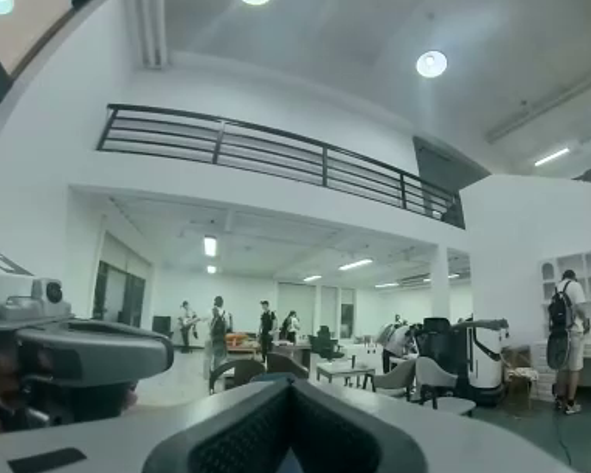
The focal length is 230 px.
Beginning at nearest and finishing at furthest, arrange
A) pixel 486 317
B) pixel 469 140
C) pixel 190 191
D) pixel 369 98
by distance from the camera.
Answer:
1. pixel 190 191
2. pixel 486 317
3. pixel 369 98
4. pixel 469 140

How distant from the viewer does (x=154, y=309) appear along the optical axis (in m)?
6.19

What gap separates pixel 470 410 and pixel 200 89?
240.77 inches

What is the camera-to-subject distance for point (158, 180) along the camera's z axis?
117.12 inches

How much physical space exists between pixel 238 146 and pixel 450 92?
6.26m

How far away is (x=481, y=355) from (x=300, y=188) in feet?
12.57

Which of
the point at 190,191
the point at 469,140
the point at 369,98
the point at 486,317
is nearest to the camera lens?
the point at 190,191

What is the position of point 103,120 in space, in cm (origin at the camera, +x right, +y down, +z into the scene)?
(-315.3, -201.7, 308.7)

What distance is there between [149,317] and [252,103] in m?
6.32

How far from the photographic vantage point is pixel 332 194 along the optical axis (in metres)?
3.73

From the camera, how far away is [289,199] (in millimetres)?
3447

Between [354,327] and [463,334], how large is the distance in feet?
15.51

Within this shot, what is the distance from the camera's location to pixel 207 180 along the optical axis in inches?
124.16

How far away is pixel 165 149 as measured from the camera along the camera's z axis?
3396 millimetres

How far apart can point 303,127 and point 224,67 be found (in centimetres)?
208.0

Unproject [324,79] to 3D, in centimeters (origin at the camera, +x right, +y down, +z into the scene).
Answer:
(65.2, -345.6, 474.0)

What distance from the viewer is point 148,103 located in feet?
11.69

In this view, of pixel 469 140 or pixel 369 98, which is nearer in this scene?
pixel 369 98

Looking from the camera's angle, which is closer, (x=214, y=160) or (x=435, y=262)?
(x=214, y=160)

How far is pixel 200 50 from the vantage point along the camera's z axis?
3892 millimetres

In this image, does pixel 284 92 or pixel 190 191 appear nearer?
pixel 190 191

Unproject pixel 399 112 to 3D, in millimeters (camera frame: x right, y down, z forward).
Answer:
(2604, -3165, 5414)

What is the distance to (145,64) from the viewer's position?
144.65 inches
